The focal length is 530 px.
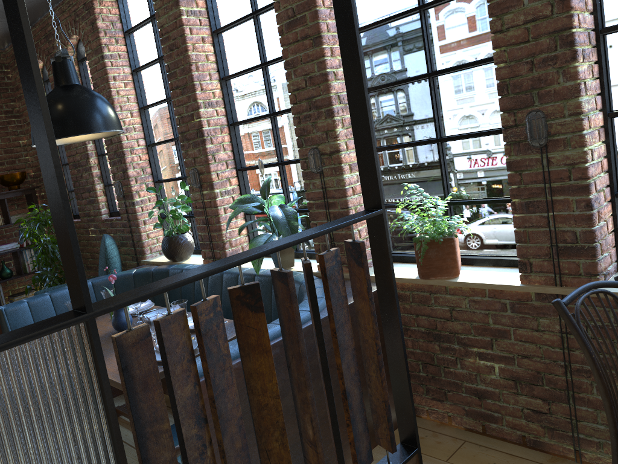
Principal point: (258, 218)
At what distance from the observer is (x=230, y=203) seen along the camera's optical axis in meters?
4.01

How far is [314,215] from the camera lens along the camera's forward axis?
322cm

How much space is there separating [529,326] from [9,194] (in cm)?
545

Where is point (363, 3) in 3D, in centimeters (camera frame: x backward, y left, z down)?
(-300, -59, -121)

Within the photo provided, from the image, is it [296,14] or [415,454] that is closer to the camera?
[415,454]

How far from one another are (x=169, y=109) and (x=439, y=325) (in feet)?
9.50

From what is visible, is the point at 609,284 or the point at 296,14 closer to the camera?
the point at 609,284

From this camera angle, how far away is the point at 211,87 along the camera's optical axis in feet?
12.8

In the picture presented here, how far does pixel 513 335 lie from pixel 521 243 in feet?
1.45

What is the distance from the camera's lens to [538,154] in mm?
2225

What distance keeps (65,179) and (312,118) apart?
3.92m

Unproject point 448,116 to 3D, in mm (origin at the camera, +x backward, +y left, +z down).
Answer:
(-2773, -987, -528)

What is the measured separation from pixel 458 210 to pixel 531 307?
0.66 metres

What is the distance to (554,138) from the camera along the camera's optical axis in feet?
7.07

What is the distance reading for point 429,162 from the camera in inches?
114

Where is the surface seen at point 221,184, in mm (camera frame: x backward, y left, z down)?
(-3952, 273, -250)

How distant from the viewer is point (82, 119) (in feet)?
9.46

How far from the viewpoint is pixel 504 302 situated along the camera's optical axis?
2.46 m

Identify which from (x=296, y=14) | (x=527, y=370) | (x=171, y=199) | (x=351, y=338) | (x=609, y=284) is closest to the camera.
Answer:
(x=351, y=338)

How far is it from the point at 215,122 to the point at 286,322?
3041mm

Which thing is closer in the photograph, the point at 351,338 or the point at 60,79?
the point at 351,338

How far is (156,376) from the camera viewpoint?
0.84m

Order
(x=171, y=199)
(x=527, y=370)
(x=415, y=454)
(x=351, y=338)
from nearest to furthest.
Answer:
1. (x=351, y=338)
2. (x=415, y=454)
3. (x=527, y=370)
4. (x=171, y=199)
